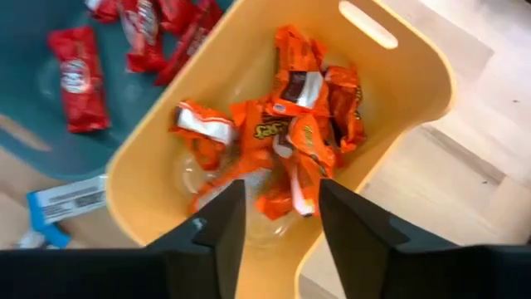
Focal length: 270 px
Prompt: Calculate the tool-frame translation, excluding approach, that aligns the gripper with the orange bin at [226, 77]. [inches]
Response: Left: 1.6 inches; up: 1.3 inches

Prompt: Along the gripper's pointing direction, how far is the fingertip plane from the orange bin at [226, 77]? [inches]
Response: 4.7 inches

